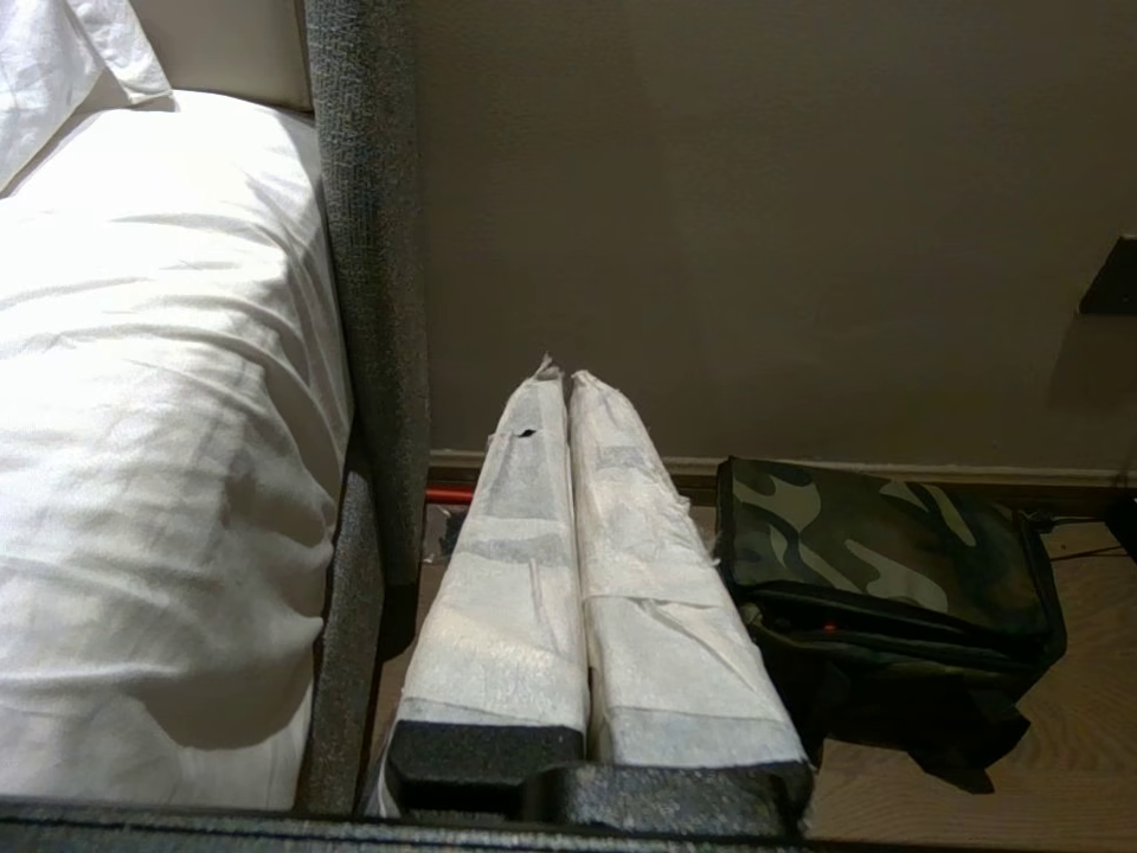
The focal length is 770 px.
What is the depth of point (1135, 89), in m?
0.694
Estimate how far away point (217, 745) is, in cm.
32.9
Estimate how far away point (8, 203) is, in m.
0.422
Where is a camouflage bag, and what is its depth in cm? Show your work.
Location: (887, 572)
Opposite edges: (861, 741), (904, 481)
Span in the image = sqrt((904 - 861)**2 + (741 - 481)**2) = 264 px
Physical span ~ 27.9 cm
Distance = focal length * physical span / span in the image = 770 * 27.9 / 264 = 81.4 cm
